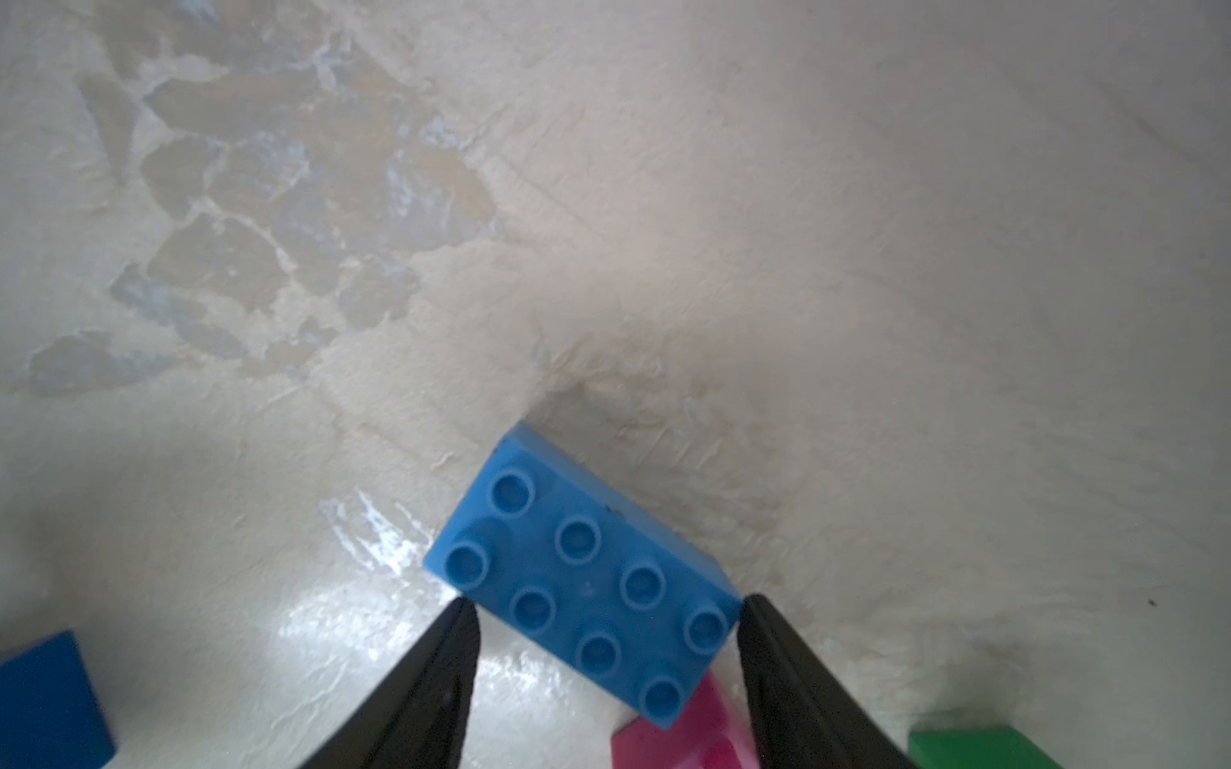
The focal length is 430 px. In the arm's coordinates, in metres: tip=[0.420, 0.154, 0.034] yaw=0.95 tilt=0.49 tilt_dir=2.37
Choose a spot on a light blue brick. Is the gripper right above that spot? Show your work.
Light blue brick: at (585, 585)
Where the gripper would land: (611, 627)
Error right in the picture ≈ -0.006 m
Error up in the picture ≈ 0.012 m
Picture right, in the arm's axes = (cos(yaw), sin(yaw)) = (cos(0.95), sin(0.95)) = (0.582, 0.813)
Picture up, in the arm's axes = (-sin(yaw), cos(yaw)) = (-0.813, 0.582)
Move = error right × picture right + error up × picture up = -0.006 × (0.582, 0.813) + 0.012 × (-0.813, 0.582) = (-0.013, 0.002) m
New position = tip + move = (0.420, 0.154) + (-0.013, 0.002) = (0.407, 0.156) m
Distance to move = √((-0.013)² + 0.002²) = 0.013 m
Lined up (within 0.02 m)? 0.013 < 0.02, so yes
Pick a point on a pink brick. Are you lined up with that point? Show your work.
Pink brick: at (686, 745)
Where the gripper would land: (611, 627)
Error right in the picture ≈ 0.017 m
Error up in the picture ≈ -0.026 m
Picture right, in the arm's axes = (cos(yaw), sin(yaw)) = (cos(0.95), sin(0.95)) = (0.582, 0.813)
Picture up, in the arm's axes = (-sin(yaw), cos(yaw)) = (-0.813, 0.582)
Move = error right × picture right + error up × picture up = 0.017 × (0.582, 0.813) + (-0.026) × (-0.813, 0.582) = (0.031, -0.001) m
New position = tip + move = (0.420, 0.154) + (0.031, -0.001) = (0.451, 0.153) m
Distance to move = √(0.031² + (-0.001)²) = 0.031 m
Lined up (within 0.02 m)? 0.031 ≥ 0.02, so no
